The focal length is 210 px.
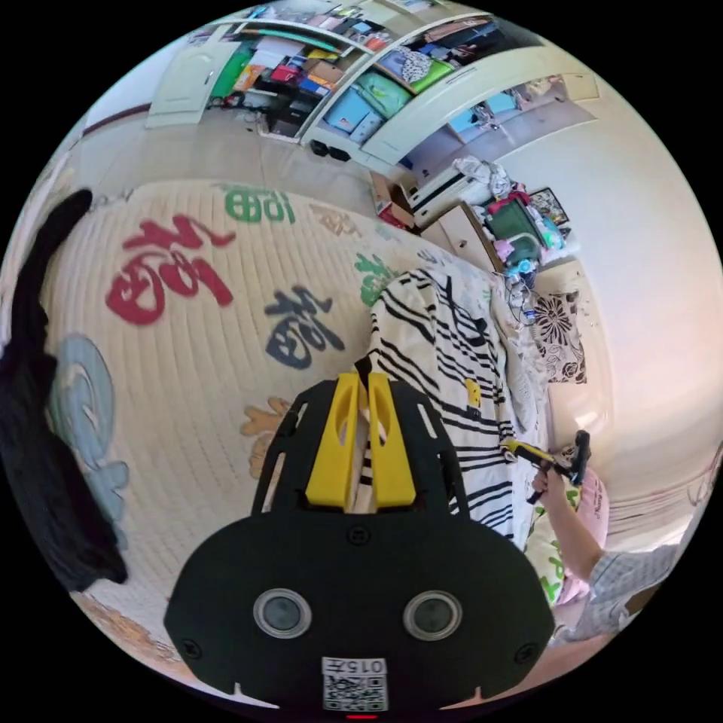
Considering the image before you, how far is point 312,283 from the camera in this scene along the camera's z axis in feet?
0.67

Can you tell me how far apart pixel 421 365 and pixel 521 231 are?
138.6cm

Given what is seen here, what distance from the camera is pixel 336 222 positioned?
25.8 centimetres

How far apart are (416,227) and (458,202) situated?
34.4cm

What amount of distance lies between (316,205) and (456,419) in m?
0.38

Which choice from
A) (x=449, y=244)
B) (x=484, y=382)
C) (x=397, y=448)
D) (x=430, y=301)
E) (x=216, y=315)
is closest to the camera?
(x=397, y=448)

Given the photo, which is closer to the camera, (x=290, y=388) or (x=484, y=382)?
(x=290, y=388)

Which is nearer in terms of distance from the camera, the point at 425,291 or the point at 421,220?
the point at 425,291

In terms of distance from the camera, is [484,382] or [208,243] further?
[484,382]

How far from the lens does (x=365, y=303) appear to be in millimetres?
245

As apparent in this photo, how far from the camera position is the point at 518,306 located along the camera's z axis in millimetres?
900

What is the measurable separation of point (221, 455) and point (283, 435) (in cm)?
8.2

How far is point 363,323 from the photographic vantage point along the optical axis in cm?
23.3

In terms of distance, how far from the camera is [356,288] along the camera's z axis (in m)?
0.24

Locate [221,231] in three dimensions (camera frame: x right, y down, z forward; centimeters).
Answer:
(-13.9, -13.2, 15.0)

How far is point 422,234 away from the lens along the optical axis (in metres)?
1.22

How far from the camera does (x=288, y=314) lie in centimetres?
17.9

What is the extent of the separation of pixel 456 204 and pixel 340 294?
1.41 meters

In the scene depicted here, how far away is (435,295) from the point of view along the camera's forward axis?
12.46 inches

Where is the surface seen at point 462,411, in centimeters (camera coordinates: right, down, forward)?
(15.6, 6.9, 31.4)

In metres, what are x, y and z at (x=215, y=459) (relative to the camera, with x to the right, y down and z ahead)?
(-0.102, 0.062, 0.114)

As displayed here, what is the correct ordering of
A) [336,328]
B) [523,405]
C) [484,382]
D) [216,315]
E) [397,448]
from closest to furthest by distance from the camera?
[397,448] < [216,315] < [336,328] < [484,382] < [523,405]

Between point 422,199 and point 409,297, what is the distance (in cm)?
142.7
